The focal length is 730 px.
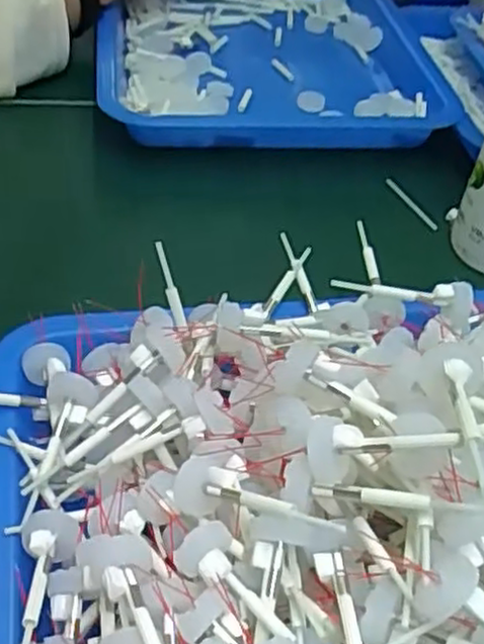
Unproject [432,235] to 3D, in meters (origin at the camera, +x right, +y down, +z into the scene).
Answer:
(0.128, -0.056, 0.507)

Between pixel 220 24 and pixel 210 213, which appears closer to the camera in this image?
pixel 210 213

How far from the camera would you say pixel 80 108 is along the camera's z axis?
58.2 centimetres

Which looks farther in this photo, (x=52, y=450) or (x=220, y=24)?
(x=220, y=24)

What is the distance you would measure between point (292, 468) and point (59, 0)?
46.7 cm

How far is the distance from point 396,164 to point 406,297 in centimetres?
22.5

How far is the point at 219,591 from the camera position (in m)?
0.22

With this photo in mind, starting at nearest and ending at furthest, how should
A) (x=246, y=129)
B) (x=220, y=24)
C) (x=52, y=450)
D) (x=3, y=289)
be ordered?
(x=52, y=450), (x=246, y=129), (x=3, y=289), (x=220, y=24)

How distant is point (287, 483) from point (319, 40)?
23.05 inches

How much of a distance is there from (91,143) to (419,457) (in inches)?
16.27

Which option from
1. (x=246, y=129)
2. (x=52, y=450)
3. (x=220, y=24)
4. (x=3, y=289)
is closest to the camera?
(x=52, y=450)

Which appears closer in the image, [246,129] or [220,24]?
[246,129]

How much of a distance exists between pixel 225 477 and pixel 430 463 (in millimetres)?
69

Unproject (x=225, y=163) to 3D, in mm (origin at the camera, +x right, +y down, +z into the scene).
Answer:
(-12, -112, 550)

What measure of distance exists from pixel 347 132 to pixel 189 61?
16.6cm

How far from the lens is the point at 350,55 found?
70.1 cm

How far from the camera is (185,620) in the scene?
0.22m

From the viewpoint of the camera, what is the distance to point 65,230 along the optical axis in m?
0.56

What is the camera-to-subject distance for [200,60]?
637 millimetres

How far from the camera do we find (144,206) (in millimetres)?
543

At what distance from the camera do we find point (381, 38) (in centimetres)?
69.6

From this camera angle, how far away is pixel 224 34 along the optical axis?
2.287ft

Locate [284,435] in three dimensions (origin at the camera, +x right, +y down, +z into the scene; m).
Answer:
(0.014, 0.039, 0.248)
